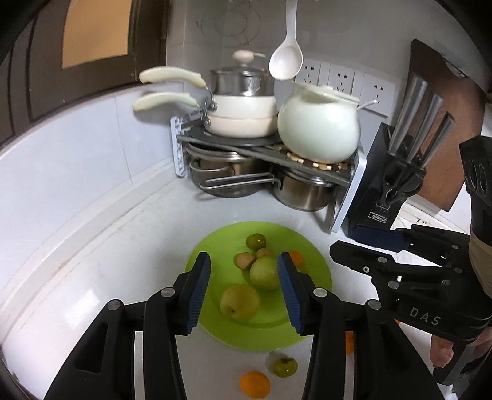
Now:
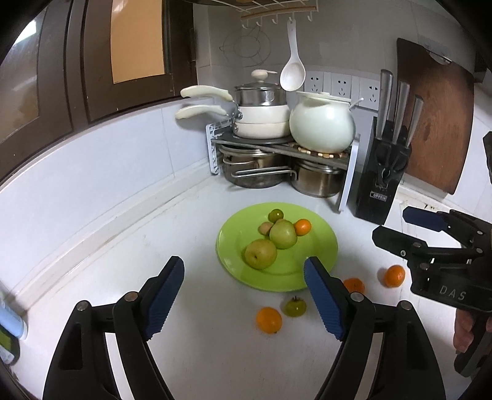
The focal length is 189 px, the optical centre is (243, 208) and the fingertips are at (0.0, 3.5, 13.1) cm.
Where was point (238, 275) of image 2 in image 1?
[216, 333]
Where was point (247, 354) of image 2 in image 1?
out of view
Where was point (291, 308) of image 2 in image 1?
[281, 370]
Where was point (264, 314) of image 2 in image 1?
[250, 379]
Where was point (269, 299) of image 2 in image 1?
[254, 360]
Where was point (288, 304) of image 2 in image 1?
[277, 364]
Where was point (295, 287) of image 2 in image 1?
[284, 345]
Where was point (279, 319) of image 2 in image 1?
[266, 383]
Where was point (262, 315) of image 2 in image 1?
[247, 381]
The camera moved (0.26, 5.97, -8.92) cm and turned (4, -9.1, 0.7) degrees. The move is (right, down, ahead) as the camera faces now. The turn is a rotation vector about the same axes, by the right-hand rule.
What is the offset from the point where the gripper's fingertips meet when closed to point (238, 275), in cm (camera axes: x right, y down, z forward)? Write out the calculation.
Match in image 1: (216, 333)
Lens distortion: too large to triangulate
Estimated depth ≈ 27.3 cm
Right of the camera ≈ -0.9 cm
Down from the camera ≈ 10.0 cm
From the fingertips = (right, down, depth) - fingertips = (-0.9, 10.0, 27.3) - (0.0, 3.5, 13.1) = (-0.9, 6.5, 14.2) cm
Between the fingers? no
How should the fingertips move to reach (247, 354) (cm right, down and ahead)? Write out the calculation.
Match in image 1: out of view, so can't triangulate
Estimated depth ≈ 18.8 cm
Right of the camera ≈ 0.4 cm
Down from the camera ≈ 18.5 cm
From the fingertips = (right, down, depth) - fingertips = (0.4, 18.5, 18.8) - (0.0, 3.5, 13.1) = (0.4, 15.0, 5.7) cm
Between the fingers? no
